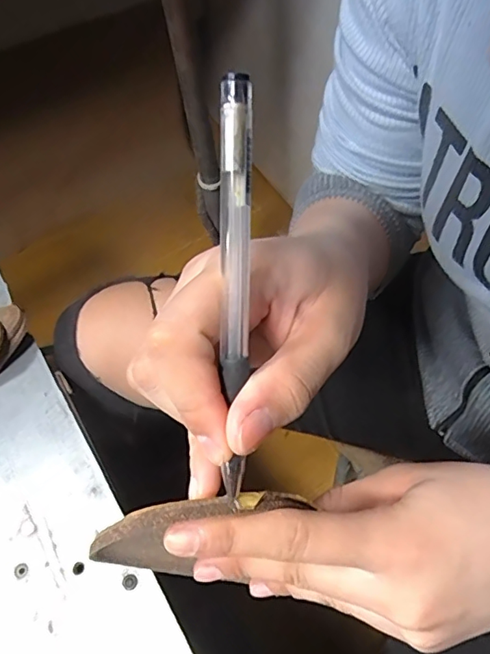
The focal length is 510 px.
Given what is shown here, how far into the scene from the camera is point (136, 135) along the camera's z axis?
1283 mm

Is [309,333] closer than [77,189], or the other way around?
[309,333]

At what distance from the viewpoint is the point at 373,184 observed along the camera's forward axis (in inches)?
13.89

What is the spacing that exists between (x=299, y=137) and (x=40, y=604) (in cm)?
89.1

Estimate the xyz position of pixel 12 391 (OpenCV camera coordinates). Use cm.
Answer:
(-21.2, 5.9, 46.5)

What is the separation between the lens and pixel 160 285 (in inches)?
18.48

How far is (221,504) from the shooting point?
6.90 inches

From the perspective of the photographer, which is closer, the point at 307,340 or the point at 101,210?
the point at 307,340

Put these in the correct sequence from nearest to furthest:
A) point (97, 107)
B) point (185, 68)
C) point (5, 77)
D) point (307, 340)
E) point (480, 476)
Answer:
point (307, 340), point (480, 476), point (185, 68), point (5, 77), point (97, 107)

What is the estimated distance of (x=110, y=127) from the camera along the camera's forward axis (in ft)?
4.048

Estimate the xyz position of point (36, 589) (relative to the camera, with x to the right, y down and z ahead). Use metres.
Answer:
(-0.155, 0.195, 0.377)

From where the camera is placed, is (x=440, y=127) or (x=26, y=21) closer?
(x=440, y=127)

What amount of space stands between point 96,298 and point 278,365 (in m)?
0.334

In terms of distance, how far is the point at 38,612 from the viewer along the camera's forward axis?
1.211 ft

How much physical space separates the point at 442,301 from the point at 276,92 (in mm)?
667

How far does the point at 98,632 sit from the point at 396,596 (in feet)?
0.858

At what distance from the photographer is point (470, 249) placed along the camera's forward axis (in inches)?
10.55

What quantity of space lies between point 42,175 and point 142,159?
0.840 feet

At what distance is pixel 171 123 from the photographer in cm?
131.7

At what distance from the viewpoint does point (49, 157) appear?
1197mm

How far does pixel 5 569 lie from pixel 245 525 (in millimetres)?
301

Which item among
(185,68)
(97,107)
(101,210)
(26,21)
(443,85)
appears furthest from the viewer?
(101,210)

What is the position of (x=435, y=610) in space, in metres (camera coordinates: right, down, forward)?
(0.069, 0.102, 0.184)
